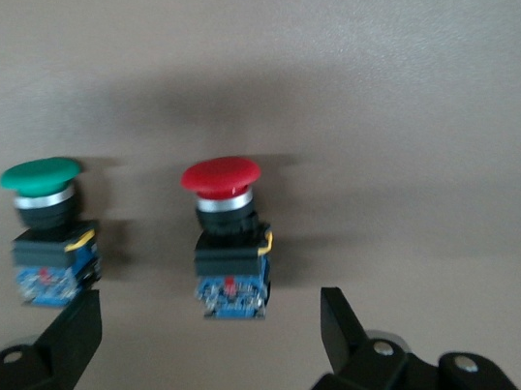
What's the distance to the green-capped button from the camera position?
around 193 millimeters
Distance of the red cap from the lens?
around 180 millimeters
What's the real length of the red cap, longest dimension?
around 39 millimeters
